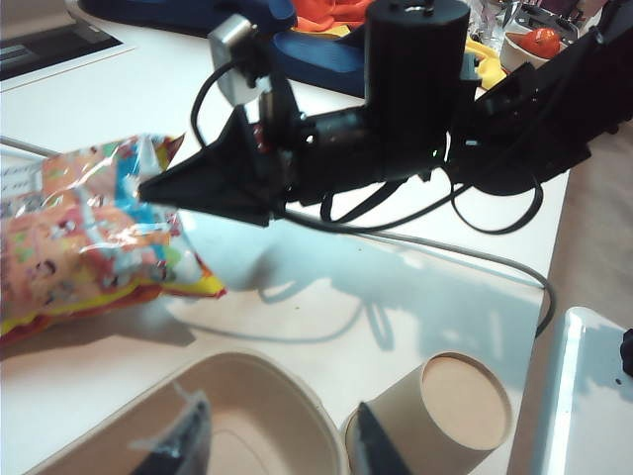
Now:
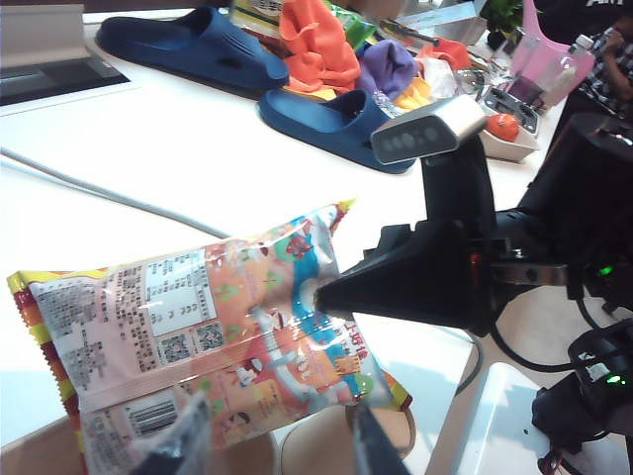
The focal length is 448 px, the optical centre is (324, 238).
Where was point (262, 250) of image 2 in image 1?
moved
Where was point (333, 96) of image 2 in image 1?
[347, 32]
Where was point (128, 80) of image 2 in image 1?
[120, 43]
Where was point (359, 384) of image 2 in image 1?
moved
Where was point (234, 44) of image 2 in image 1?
out of view
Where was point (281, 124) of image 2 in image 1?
[294, 69]
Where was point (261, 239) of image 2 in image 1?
moved
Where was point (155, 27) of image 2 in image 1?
out of view
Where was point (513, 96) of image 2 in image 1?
[547, 10]
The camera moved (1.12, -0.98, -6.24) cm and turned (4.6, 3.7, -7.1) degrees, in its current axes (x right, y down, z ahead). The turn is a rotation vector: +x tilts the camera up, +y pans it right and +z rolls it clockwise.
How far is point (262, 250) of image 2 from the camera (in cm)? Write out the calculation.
Same point in image 1: it moved, so can't triangulate
Depth by eye: about 22.9 cm
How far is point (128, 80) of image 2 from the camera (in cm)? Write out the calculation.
Same point in image 1: (120, 43)
Lens distortion: small
Corrected for the turn = (120, 43) rotated by (-4.6, -3.7, 7.1) degrees = (115, 54)
Shift in y = 54 - 80 = -26 px
Pixels from centre = 54 - 238 = -184 px
Depth = (focal length * move down - pixels from centre * move ahead) / shift = (448 * (-0.98) - (-184) * (-6.24)) / (-26) = (-439.04 - 1148.16) / (-26) = -1587.2 / (-26) = 61.0 cm
